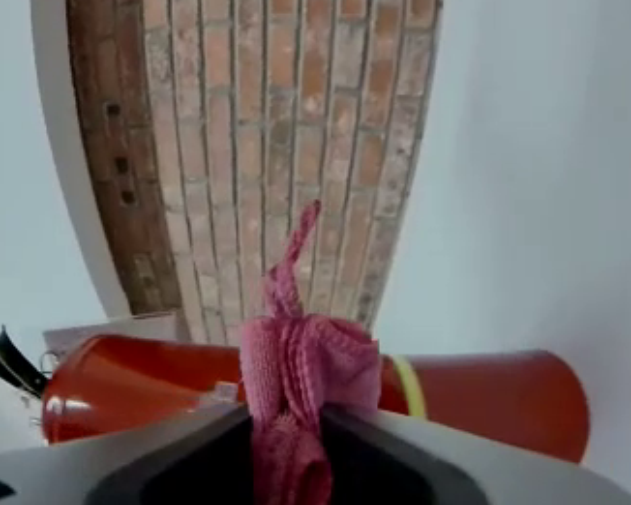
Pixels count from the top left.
Q1. Measure the cloth located at (302, 387) to the spot at pixel (504, 364), straight line.
A1. 184 mm.

Q2. Measure the extinguisher located at (496, 405) to the spot at pixel (115, 136), straight line.
A2. 736 mm.

Q3. What is the distance between the camera and the spot at pixel (47, 142)?
A3. 380 mm.

